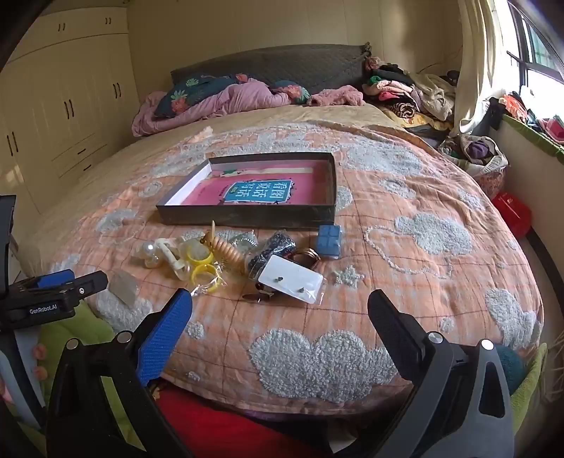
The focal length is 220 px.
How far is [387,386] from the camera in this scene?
16.4 cm

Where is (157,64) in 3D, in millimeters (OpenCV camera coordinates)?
(-1542, -2104, 1780)

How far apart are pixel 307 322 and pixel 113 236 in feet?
1.349

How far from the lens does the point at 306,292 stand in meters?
0.217

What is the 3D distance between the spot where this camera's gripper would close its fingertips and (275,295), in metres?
0.114

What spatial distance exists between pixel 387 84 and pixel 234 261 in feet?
5.808

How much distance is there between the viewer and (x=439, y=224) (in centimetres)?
28.4

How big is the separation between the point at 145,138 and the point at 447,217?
1880 millimetres

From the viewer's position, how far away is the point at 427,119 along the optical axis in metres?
1.229

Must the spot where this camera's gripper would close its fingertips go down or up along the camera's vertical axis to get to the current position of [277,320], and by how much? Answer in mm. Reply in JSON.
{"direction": "down", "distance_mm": 56}

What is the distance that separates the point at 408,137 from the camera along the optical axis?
0.622 m

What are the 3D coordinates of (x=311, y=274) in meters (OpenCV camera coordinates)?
(0.033, 0.046, 0.229)

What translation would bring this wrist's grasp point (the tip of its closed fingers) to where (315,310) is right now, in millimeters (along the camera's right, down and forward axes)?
(36, 47, 86)

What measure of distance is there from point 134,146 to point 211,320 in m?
1.541

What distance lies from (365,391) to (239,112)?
5.607 feet

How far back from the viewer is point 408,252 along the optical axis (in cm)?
25.3

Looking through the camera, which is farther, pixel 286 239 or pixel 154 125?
pixel 154 125

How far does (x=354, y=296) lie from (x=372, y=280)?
31 mm

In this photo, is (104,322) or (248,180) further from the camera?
(248,180)

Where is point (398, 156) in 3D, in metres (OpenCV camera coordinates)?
(0.325, -0.206, 0.509)

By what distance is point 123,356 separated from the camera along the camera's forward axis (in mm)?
51

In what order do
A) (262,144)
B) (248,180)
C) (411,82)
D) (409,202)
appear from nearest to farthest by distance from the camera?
(409,202)
(248,180)
(262,144)
(411,82)

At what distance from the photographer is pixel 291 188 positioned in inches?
15.88

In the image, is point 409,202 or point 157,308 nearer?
point 157,308

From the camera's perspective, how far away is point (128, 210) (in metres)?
0.424

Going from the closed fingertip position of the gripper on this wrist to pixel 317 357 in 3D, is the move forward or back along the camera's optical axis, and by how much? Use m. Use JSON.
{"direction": "forward", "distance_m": 0.059}

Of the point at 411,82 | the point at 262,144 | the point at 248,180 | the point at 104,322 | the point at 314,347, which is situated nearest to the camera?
the point at 314,347
